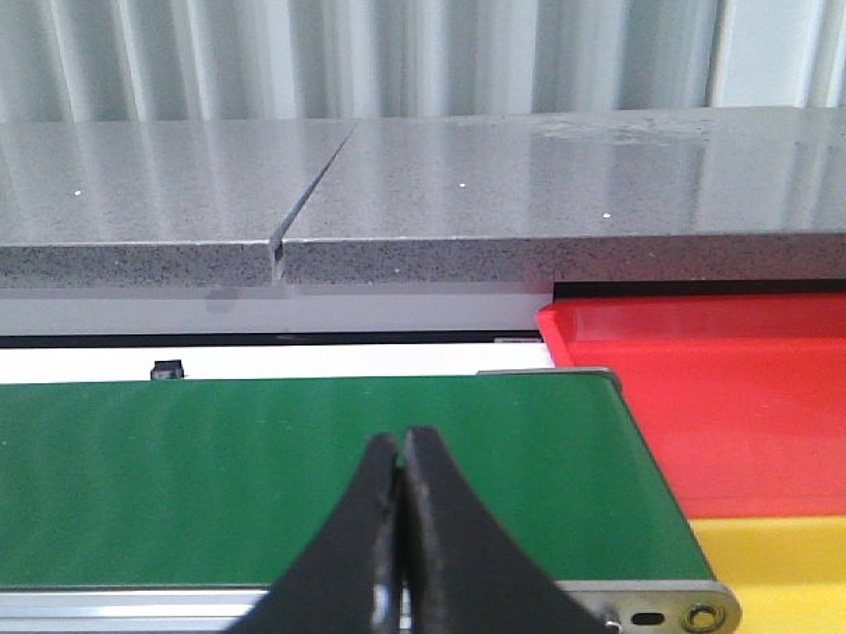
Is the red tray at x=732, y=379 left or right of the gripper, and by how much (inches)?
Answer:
Right 9.2 in
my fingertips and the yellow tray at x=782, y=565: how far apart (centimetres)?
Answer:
Roughly 27.6 cm
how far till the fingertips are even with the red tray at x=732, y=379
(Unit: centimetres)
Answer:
Roughly 32.9 cm
